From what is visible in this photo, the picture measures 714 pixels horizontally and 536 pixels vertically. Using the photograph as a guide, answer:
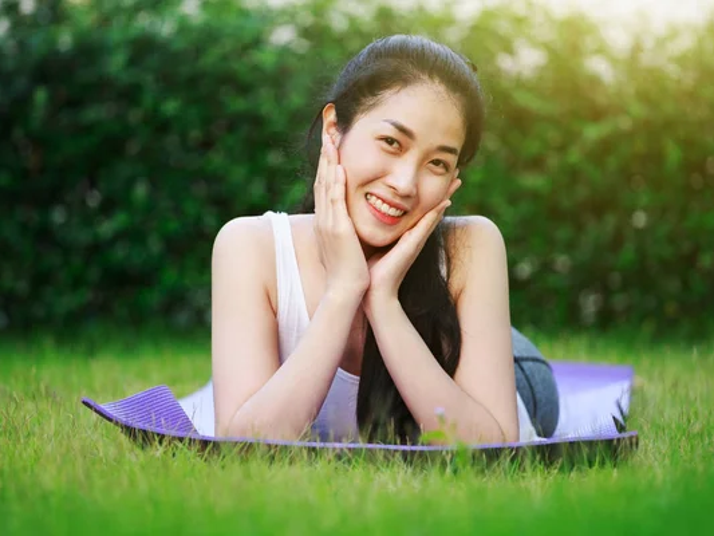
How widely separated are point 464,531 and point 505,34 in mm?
5848

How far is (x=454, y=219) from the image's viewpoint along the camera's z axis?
3.53 meters

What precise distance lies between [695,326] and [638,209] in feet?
3.23

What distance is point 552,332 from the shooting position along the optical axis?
7.57 meters

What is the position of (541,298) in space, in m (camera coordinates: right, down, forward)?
(1.40, 0.23, 7.59)

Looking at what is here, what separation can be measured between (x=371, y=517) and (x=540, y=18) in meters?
5.91

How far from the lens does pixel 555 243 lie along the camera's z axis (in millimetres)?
7404

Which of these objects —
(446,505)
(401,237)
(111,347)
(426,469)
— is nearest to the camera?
(446,505)

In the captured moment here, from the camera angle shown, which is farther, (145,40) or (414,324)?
(145,40)

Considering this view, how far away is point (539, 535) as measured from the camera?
2.04 m

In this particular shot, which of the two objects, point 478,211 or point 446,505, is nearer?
point 446,505

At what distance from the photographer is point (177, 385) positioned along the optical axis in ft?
17.3

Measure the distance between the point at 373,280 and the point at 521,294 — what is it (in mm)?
4566

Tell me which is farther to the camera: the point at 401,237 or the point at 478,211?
the point at 478,211

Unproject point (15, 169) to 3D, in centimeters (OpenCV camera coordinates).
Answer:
(-245, -70, 721)

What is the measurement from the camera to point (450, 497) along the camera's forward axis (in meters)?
2.38

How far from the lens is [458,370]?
10.7 feet

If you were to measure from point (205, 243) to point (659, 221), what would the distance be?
3312 mm

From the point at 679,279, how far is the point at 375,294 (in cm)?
489

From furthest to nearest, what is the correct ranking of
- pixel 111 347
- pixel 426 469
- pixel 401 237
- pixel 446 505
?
pixel 111 347
pixel 401 237
pixel 426 469
pixel 446 505

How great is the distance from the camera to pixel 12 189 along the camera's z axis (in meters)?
7.24

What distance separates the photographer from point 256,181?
7236 millimetres

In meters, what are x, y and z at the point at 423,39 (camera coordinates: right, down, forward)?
(0.22, -0.76, 3.36)
